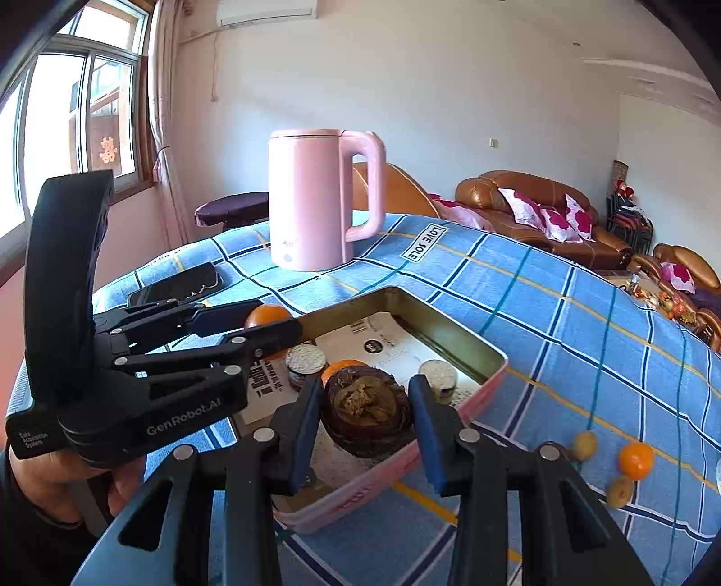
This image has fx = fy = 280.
Input: Could you figure out which of the spot at [511, 191] and the brown fruit at [368, 409] is farther away?
Output: spot at [511, 191]
Input: Could you figure out which of the spot at [148, 420] and the tin at [490, 355] is farther away?
Output: tin at [490, 355]
Input: Could you figure out which of the spot at [405, 104] and the spot at [357, 185] is farther away?
Output: spot at [405, 104]
Input: Could you figure out which of the spot at [445, 153] and the spot at [458, 501] is farther away?
Output: spot at [445, 153]
Input: How far from the camera would you say the spot at [257, 159] is in metres?
Output: 1.86
Input: How distant is the tin at [490, 355] from the brown fruit at [368, 409] in metres?
Output: 0.15
